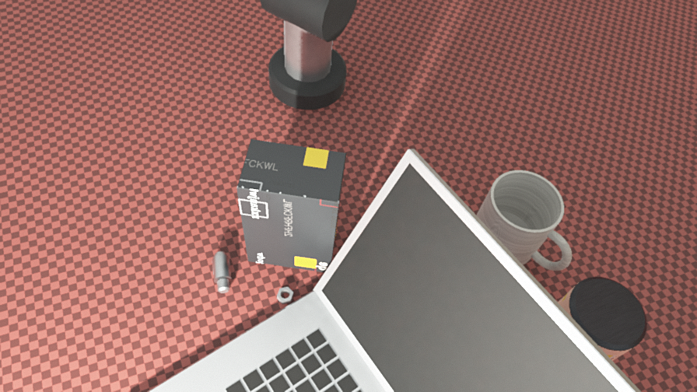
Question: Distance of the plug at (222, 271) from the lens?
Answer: 0.601 m

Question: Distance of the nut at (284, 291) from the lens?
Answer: 0.611 m

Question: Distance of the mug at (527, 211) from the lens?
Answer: 0.675 m

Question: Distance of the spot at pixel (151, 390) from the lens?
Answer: 0.534 m

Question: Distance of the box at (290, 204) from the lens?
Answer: 0.517 m

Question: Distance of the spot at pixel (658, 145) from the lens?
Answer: 0.787 m

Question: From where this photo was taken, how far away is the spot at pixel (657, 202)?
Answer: 0.730 m

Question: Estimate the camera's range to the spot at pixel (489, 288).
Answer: 0.449 m

